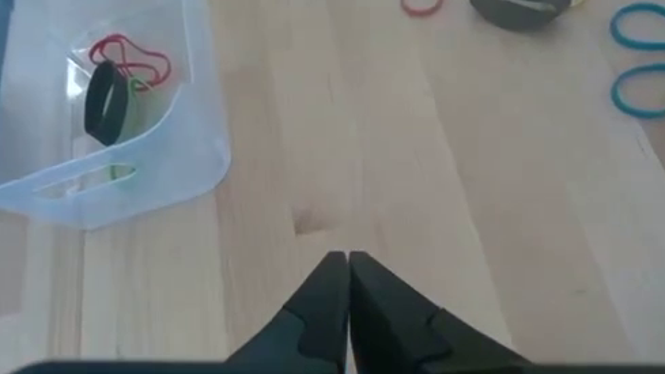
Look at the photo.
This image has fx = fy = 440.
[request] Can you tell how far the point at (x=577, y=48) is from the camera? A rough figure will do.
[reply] 26 centimeters
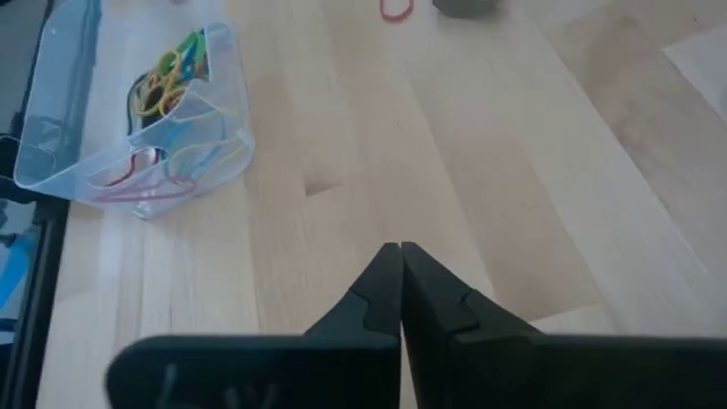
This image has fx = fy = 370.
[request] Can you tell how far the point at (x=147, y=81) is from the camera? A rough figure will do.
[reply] 35 centimeters
